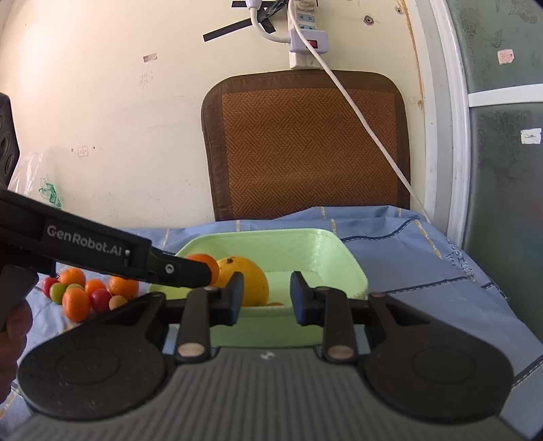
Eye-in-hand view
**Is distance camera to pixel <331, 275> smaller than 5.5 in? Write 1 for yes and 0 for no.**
0

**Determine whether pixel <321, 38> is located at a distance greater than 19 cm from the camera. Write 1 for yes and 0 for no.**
1

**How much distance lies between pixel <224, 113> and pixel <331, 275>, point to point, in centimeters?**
approximately 31.5 cm

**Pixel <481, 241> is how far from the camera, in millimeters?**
approximately 307 mm

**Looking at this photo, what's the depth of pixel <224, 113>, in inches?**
approximately 16.0 in

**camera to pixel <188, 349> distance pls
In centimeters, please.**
approximately 5.7 cm

